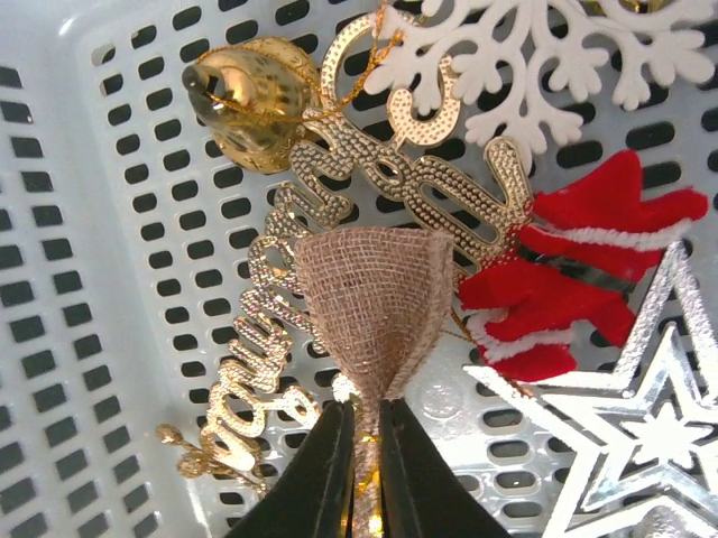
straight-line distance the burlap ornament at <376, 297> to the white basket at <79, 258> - 10.0 centimetres
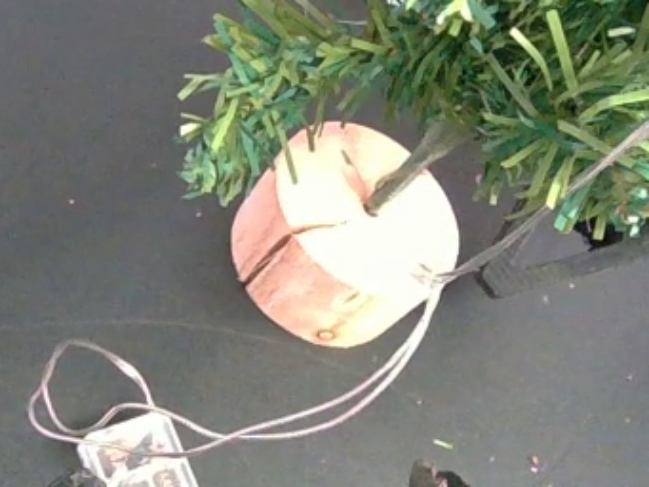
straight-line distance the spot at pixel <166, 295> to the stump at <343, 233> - 8.1 centimetres
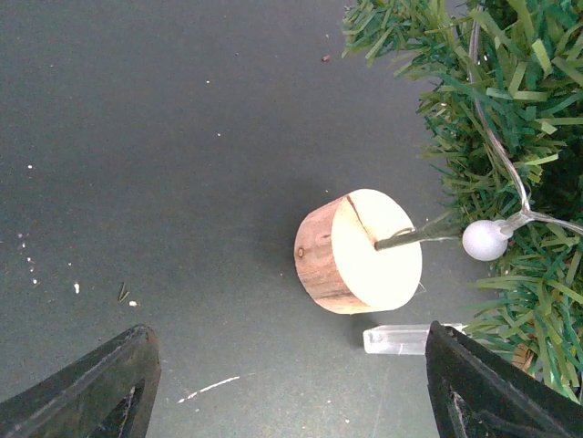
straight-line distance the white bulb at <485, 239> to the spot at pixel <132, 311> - 19.6 centimetres
